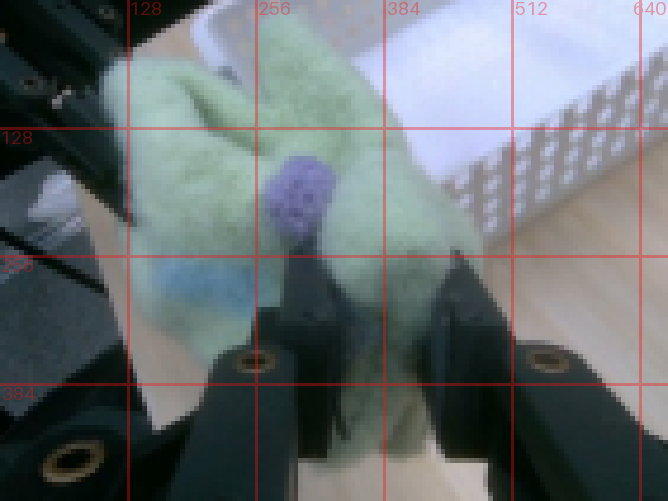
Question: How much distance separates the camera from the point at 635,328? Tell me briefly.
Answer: Its depth is about 0.224 metres.

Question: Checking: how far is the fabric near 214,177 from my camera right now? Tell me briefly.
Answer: Estimated at 0.089 metres.

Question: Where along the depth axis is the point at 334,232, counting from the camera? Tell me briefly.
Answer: Roughly 0.081 metres.

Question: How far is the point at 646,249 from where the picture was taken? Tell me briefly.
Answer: The camera is 0.242 metres from the point at 646,249.

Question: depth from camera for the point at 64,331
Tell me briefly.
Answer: Depth: 1.097 metres.

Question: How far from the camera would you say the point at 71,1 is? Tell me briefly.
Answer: 0.167 metres, roughly.

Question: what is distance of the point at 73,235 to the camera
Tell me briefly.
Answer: About 1.250 metres.

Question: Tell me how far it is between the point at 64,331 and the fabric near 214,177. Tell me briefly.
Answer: I get 1.172 metres.

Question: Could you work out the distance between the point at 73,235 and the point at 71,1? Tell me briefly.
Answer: It comes to 1.220 metres.

